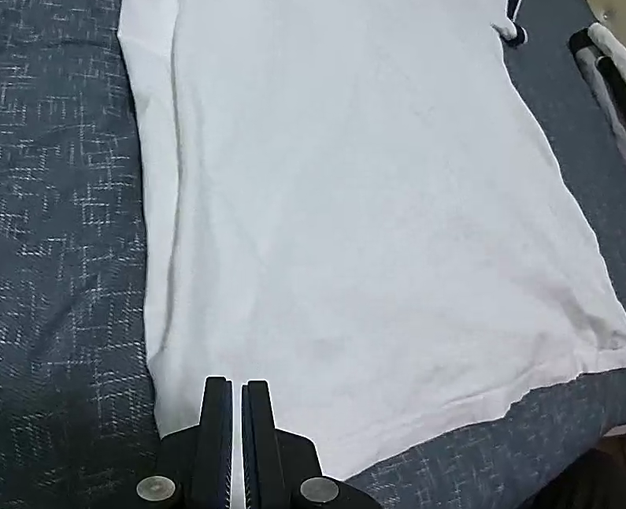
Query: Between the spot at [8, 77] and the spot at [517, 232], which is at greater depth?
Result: the spot at [517, 232]
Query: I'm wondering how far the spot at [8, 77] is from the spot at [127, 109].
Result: about 6.3 centimeters
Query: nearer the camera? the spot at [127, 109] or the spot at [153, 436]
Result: the spot at [153, 436]
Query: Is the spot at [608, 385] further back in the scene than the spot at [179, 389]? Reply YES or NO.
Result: YES
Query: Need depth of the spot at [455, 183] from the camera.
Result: about 34.6 centimeters
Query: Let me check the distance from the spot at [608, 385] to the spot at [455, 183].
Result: about 25.5 centimeters
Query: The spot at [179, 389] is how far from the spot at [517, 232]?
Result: about 29.5 centimeters
